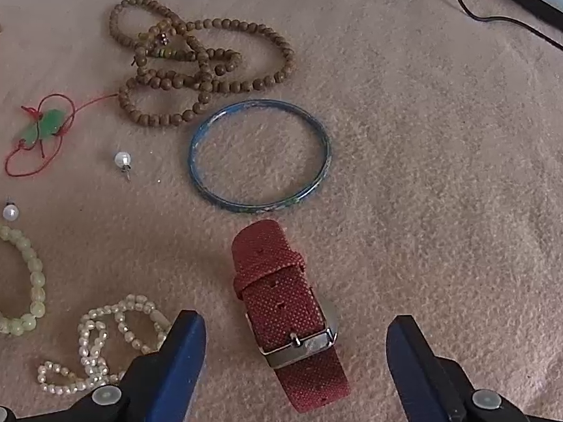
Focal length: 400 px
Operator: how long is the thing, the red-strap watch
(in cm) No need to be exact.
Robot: 6
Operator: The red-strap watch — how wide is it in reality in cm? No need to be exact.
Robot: 2
